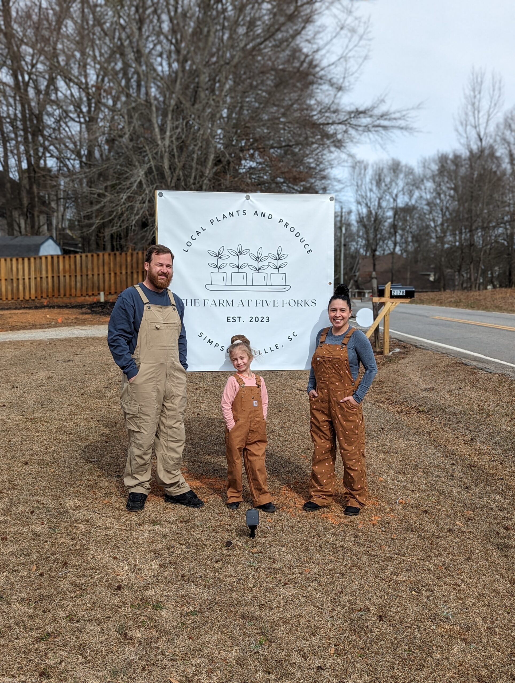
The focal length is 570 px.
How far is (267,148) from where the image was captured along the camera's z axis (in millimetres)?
19156

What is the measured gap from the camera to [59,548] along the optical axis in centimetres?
385

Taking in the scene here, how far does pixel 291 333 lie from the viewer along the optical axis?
499 cm

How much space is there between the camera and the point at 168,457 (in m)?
4.50

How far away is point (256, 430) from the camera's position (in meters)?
4.43

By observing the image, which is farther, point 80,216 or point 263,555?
point 80,216

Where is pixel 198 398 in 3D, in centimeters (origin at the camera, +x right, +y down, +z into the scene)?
(-84, 81, 818)

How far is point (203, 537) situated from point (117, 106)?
18320mm

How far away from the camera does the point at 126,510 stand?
14.6 ft

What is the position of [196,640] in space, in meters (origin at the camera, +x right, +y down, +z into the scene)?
(-0.31, 1.54, 2.95)

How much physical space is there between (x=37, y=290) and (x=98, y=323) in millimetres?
8627

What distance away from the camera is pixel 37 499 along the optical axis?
15.3 ft

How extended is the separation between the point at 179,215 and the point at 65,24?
1893cm

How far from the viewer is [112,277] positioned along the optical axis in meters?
23.4

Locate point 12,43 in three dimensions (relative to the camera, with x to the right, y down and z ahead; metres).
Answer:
(-10.20, -12.42, 23.91)

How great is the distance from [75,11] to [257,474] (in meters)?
21.4

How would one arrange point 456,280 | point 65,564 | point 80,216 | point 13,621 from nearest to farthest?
point 13,621, point 65,564, point 80,216, point 456,280

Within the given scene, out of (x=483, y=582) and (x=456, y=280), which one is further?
(x=456, y=280)

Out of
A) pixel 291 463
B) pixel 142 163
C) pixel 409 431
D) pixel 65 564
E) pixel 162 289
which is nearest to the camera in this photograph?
pixel 65 564

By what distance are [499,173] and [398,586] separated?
45714 mm

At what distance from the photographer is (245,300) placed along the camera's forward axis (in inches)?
194

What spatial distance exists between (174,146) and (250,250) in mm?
14050

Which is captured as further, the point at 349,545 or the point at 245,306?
the point at 245,306
